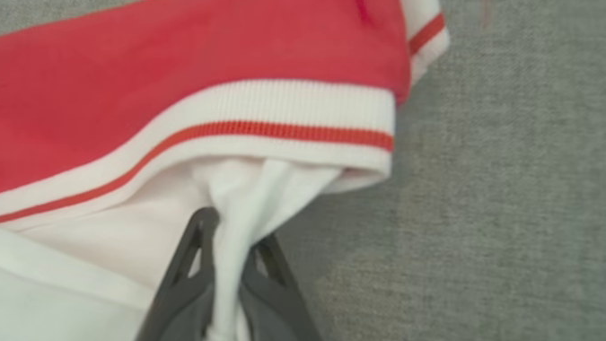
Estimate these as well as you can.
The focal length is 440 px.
Could you tell me how far apart pixel [425, 338] and the red garment @ [84, 85] really are? Measure in millimetres. Tell me briefly.
Close to 122 millimetres.
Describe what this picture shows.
A dark gripper is pinching the white part of a red and white piece of clothing with striped ribbed trim, which lies on a grey woven surface.
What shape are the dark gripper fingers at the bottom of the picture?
They are long and tapered, narrowing toward their tips.
distance from camera to pixel [206, 154]? Measure in millimetres. Answer in a sentence.
That's 92 millimetres.
Estimate the distance between the camera and the red garment @ [84, 85]. Measure in millimetres. Tell me briefly.
134 millimetres, roughly.
how far between pixel [206, 154] and the spot @ [578, 221]
Measure in millimetres. Tell me briefly.
roughly 91 millimetres
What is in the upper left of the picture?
Red fabric with white trim
